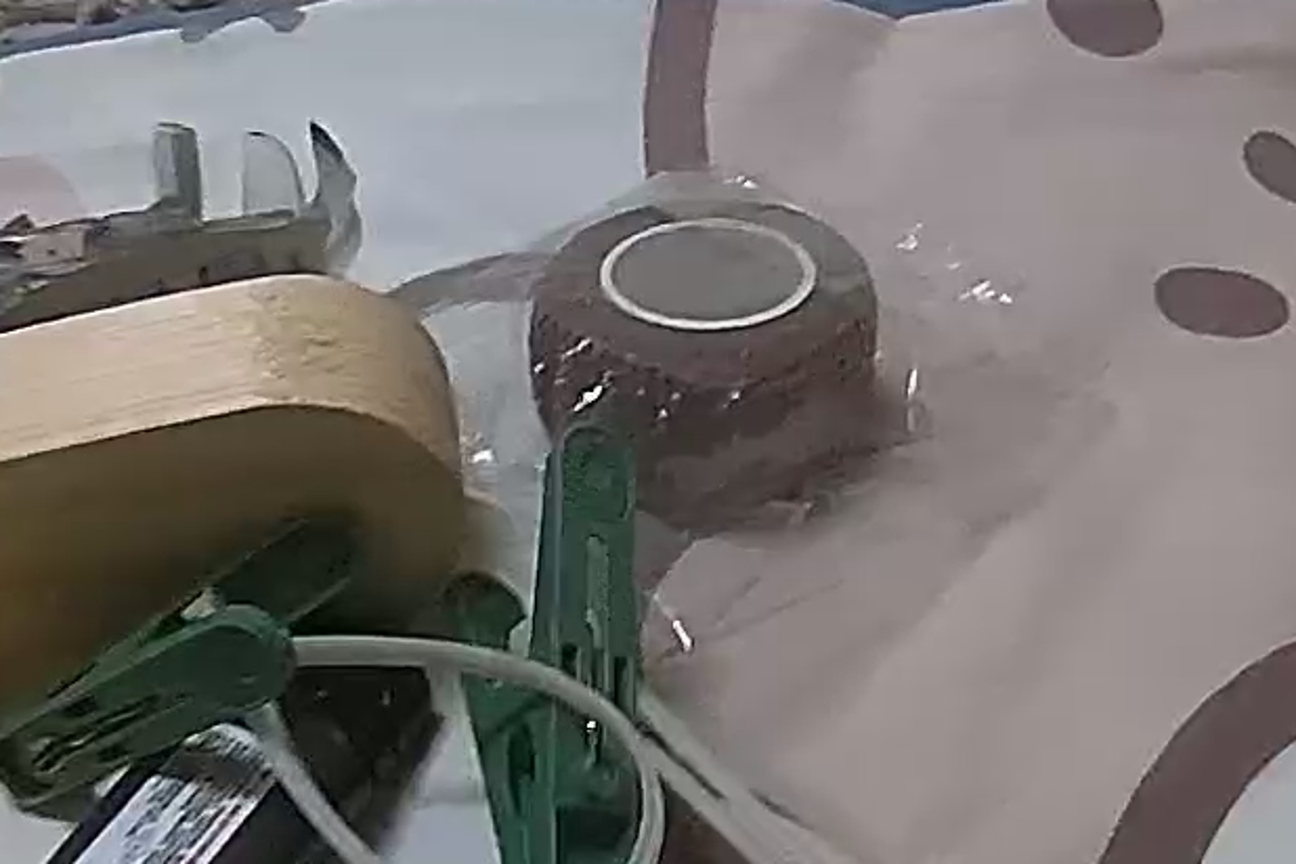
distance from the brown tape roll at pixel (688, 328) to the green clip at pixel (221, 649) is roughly 7.1 cm
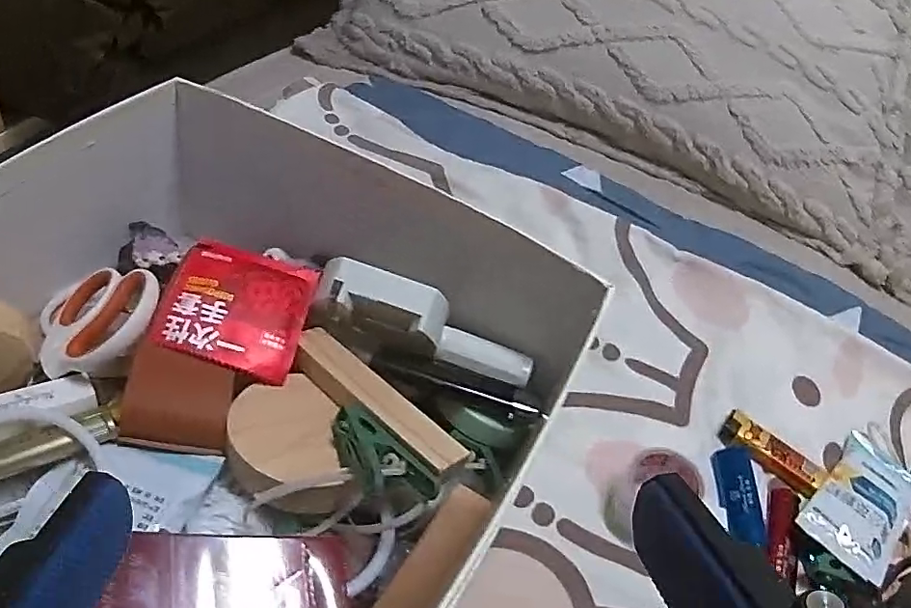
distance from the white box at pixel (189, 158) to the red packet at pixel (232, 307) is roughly 12.2 cm
